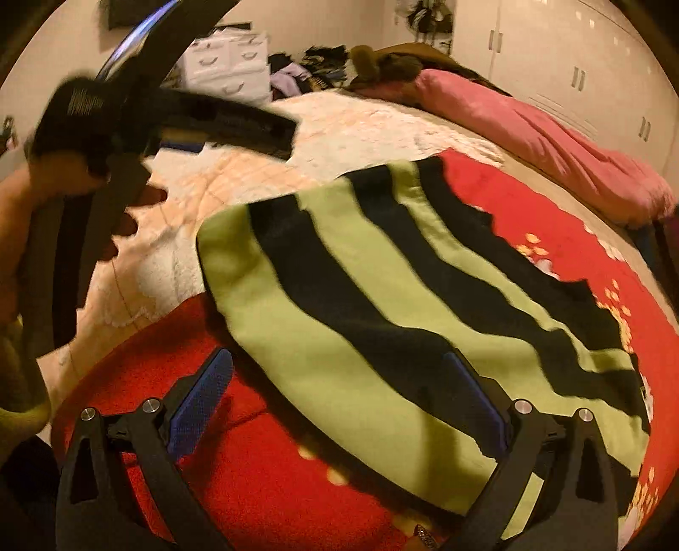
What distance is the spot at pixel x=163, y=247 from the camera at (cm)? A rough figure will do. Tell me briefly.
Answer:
About 21 cm.
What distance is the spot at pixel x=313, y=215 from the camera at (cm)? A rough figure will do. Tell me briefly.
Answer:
About 18 cm.
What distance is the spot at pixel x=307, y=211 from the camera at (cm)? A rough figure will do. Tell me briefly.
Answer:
About 18 cm.
